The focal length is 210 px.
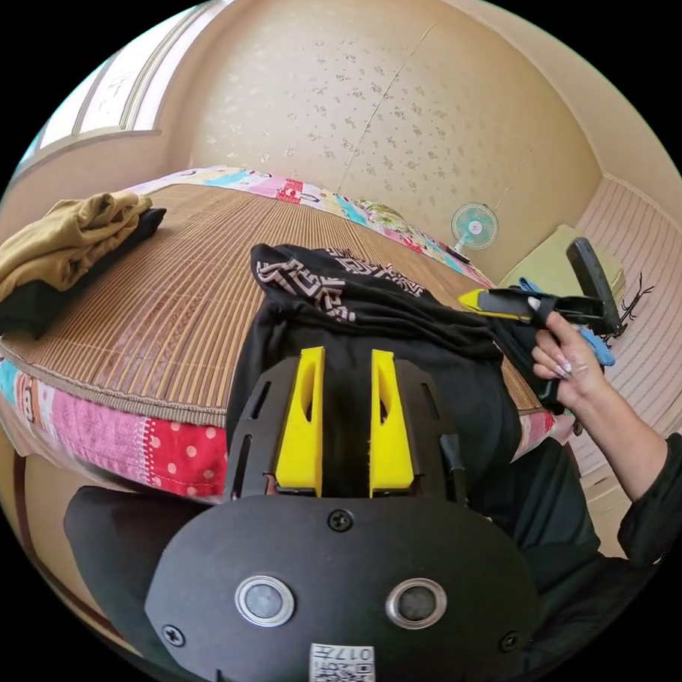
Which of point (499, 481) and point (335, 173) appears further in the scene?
point (335, 173)

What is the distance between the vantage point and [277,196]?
774mm

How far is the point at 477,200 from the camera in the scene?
1.381 metres

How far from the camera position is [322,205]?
2.896 feet

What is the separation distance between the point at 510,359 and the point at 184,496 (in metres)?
0.691

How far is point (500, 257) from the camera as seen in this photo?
174.0 centimetres

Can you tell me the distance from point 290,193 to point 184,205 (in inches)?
23.40

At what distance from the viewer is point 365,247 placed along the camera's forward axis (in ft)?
2.048

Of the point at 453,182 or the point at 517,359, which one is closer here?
the point at 517,359

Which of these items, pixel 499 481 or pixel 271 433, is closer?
pixel 271 433

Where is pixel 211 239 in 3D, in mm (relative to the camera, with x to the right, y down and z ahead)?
(-255, -203, 350)

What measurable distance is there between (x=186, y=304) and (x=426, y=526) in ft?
0.940

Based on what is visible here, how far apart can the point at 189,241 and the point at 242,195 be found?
19.42 inches

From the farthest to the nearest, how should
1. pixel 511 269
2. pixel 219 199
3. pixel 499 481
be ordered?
1. pixel 511 269
2. pixel 219 199
3. pixel 499 481

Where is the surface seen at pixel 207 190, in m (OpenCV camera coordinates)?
(-0.495, -0.563, 0.585)

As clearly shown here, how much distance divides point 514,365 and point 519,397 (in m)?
0.153

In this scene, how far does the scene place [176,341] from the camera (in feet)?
0.576

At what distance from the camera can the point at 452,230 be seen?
1448 millimetres

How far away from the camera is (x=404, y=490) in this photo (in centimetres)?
5.6

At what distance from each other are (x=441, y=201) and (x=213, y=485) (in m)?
2.039

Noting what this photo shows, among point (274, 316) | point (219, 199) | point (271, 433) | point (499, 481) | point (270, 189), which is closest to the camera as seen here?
point (271, 433)

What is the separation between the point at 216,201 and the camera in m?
0.520

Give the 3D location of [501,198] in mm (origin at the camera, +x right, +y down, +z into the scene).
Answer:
(1433, -1335, 1330)
